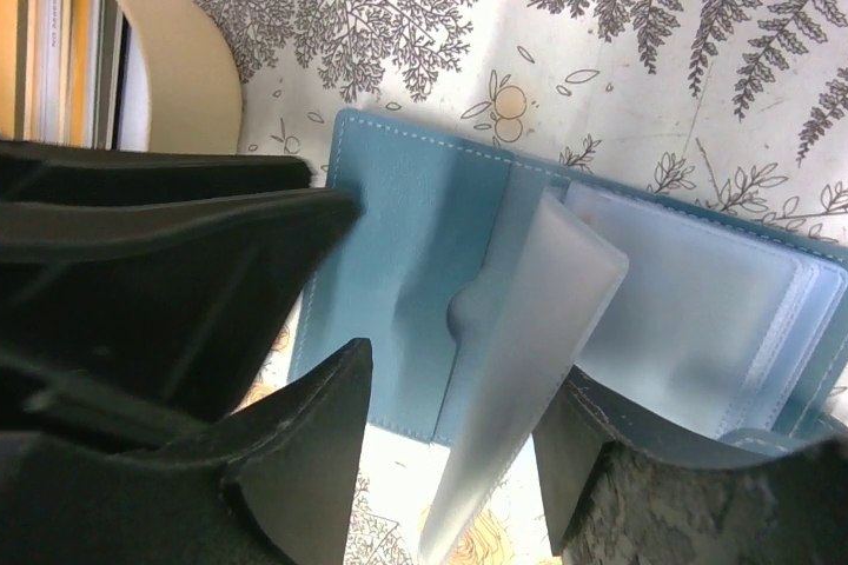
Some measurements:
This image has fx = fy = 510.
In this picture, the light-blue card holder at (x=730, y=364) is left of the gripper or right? The side of the gripper that the light-blue card holder at (x=730, y=364) is on is the right.
